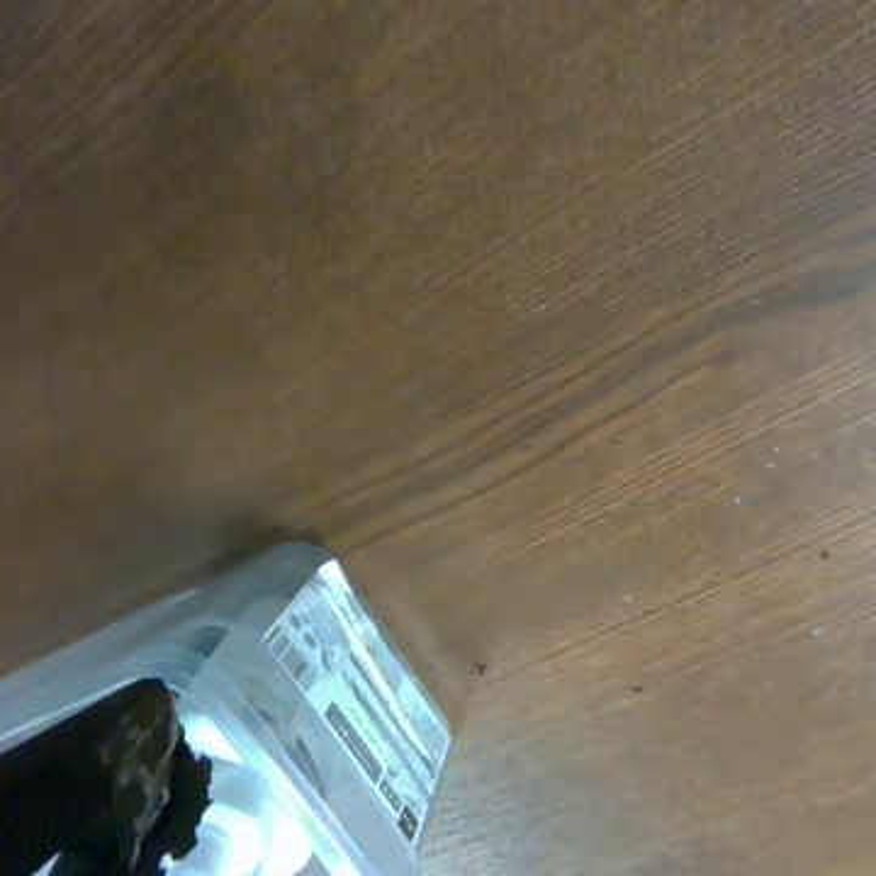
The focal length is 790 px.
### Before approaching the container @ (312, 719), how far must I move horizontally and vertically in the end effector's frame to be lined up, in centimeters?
7.8 left, 11.4 down

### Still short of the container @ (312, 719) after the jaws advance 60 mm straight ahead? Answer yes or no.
yes

